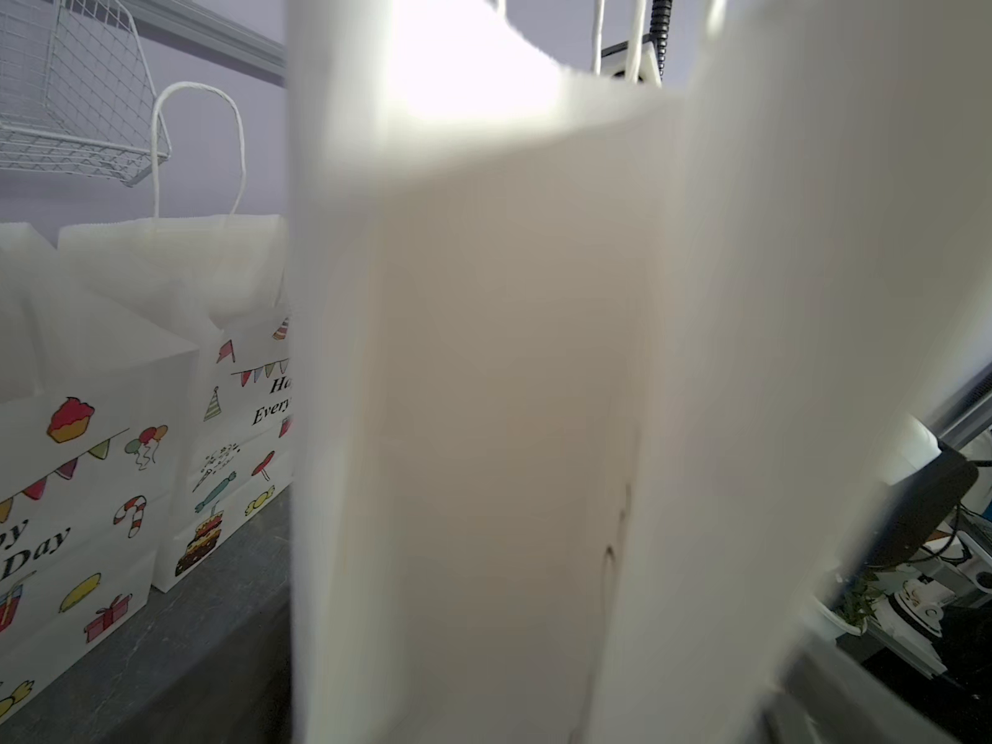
the bag near [49, 409] L/R	left
TCP to the bag near [49, 409] along tool axis (cm)	10.9
